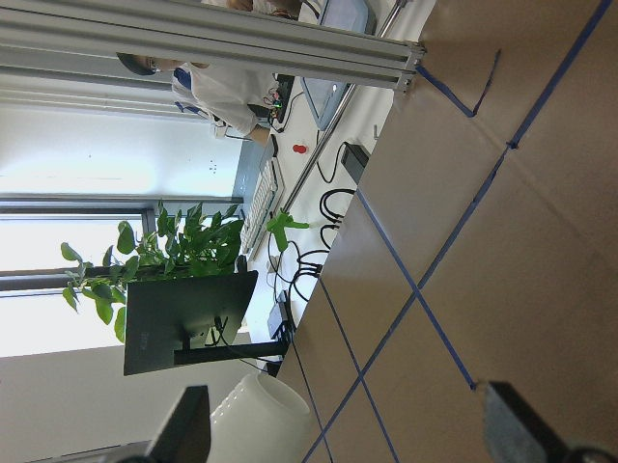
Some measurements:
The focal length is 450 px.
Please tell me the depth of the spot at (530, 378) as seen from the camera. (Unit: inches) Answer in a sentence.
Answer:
In this image, the depth of the spot at (530, 378) is roughly 19.0 inches.
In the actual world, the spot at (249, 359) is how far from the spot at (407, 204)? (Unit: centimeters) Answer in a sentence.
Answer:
The spot at (249, 359) and the spot at (407, 204) sit about 93.1 centimeters from each other.
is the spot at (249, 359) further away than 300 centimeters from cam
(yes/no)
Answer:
no
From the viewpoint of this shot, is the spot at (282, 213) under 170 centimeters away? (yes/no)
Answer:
yes
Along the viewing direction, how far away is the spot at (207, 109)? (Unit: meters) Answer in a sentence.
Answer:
The spot at (207, 109) sits 1.747 meters from the camera.
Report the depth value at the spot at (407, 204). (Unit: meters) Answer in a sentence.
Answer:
Along the camera's viewing axis, the spot at (407, 204) is 0.676 meters out.
